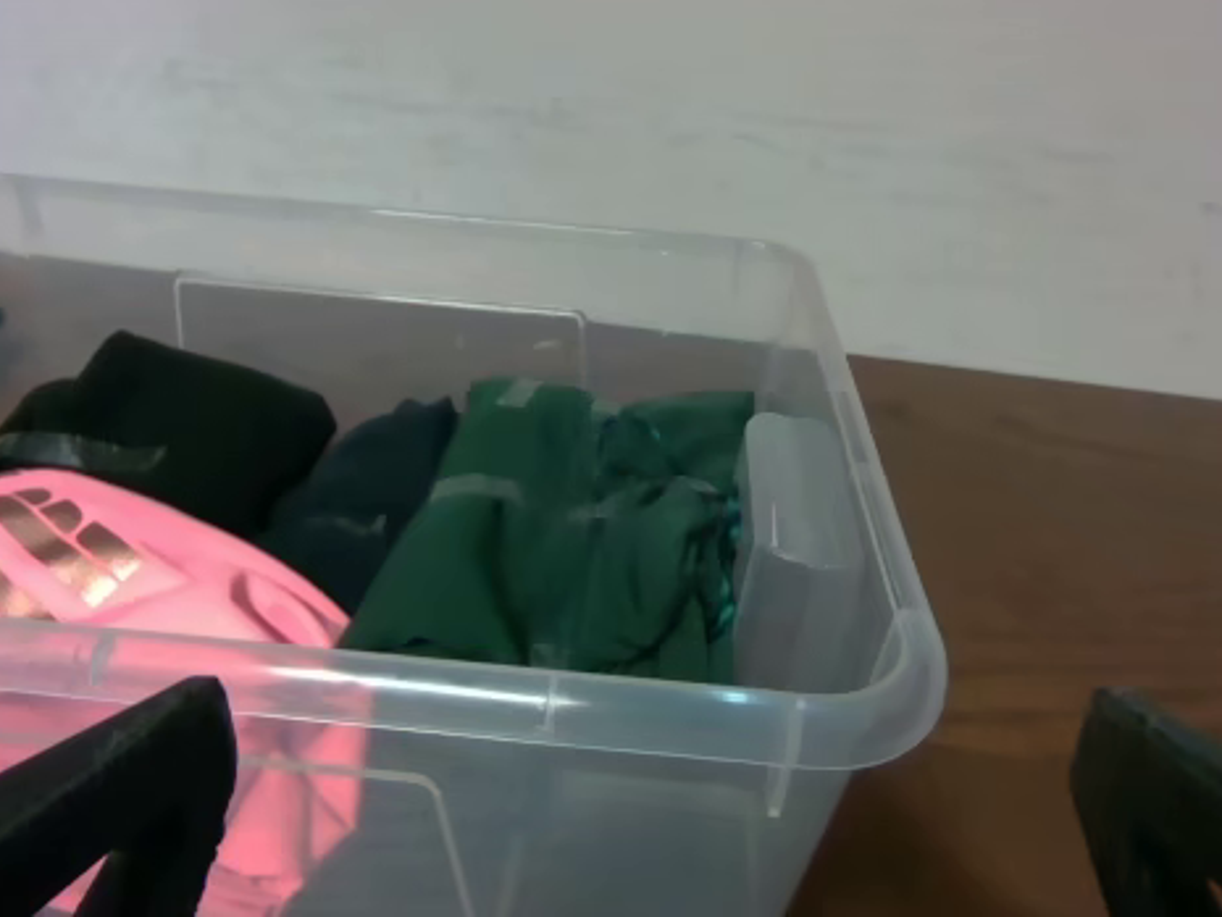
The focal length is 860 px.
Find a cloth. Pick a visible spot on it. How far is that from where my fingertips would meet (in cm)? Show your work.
Where the fingertips would meet: pixel (650, 753), depth ~ 9.5 cm
Cloth: pixel (235, 429), depth ~ 36.0 cm
Forward = object depth - fingertip depth = 36.0 - 9.5 = 26.5 cm
Right of the fingertips ~ -17.6 cm
Down from the fingertips ~ -3.9 cm
Distance = sqrt(forward**2 + right**2 + down**2) = sqrt(26.5**2 + (-17.6)**2 + (-3.9)**2) = 32.1 cm
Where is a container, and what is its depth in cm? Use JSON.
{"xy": [582, 794], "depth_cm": 17.2}
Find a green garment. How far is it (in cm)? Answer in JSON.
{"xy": [563, 558], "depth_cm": 29.9}
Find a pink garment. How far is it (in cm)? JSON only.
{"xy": [38, 545], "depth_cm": 25.6}
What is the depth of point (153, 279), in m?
0.385
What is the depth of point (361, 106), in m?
0.549
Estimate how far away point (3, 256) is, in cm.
37.3
